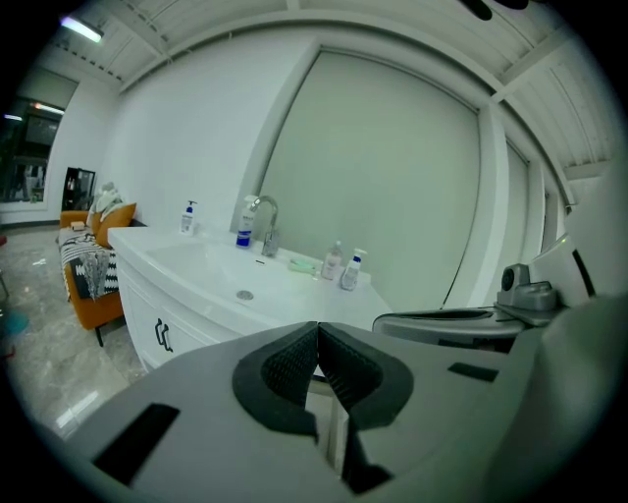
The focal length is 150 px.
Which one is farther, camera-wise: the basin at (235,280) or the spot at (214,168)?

the spot at (214,168)

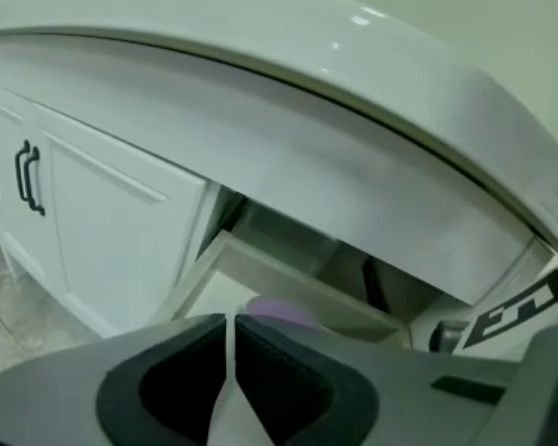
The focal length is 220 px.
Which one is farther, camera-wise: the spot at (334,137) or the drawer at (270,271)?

the drawer at (270,271)

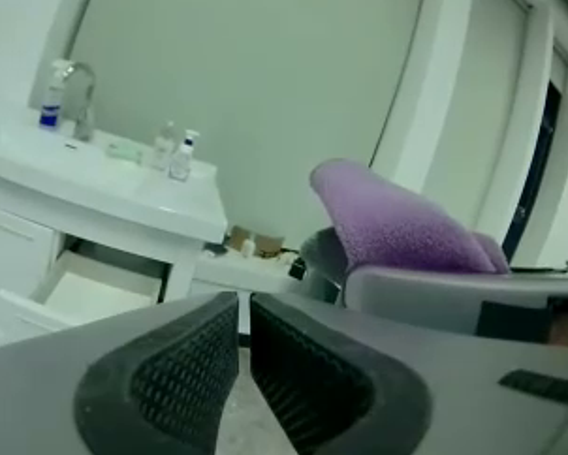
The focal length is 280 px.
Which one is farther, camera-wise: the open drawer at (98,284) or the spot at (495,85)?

the spot at (495,85)

